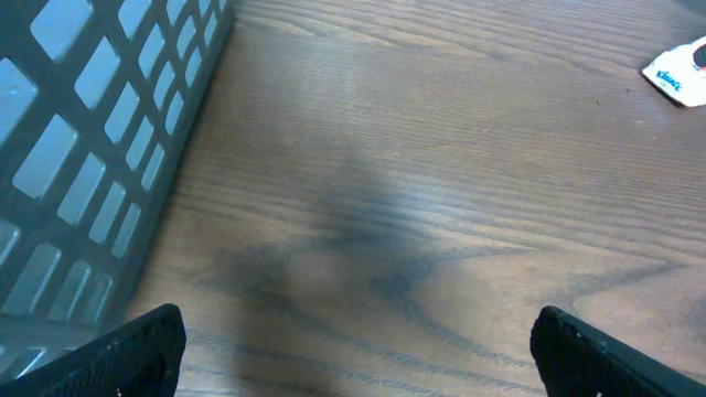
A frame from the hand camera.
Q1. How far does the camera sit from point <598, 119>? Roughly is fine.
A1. 30 centimetres

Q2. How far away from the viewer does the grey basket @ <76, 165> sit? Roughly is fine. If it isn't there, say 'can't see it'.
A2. 14 centimetres

